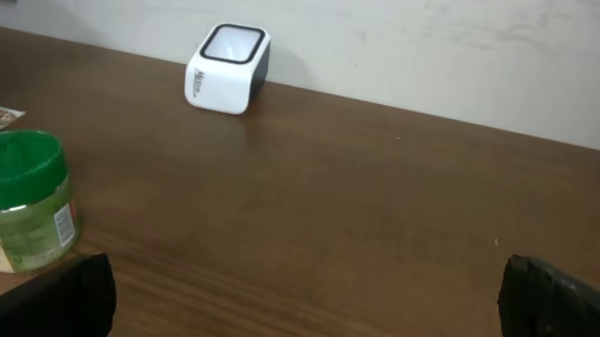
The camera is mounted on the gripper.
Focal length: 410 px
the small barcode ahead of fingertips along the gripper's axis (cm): 17
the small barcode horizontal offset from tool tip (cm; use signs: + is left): 18
